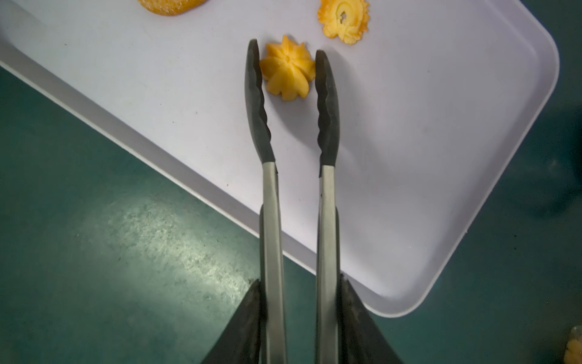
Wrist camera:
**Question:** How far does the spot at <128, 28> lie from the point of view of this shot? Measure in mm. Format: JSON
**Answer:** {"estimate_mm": 147}

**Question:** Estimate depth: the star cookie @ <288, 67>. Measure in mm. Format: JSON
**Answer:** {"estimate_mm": 151}

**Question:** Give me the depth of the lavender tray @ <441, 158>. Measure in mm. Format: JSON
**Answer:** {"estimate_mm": 182}

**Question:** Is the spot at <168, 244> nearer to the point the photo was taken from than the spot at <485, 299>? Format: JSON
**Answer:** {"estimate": true}

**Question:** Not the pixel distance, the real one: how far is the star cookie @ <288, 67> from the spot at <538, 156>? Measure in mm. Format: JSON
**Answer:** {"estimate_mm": 251}

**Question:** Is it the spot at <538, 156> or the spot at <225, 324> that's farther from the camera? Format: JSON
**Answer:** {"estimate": "spot at <538, 156>"}

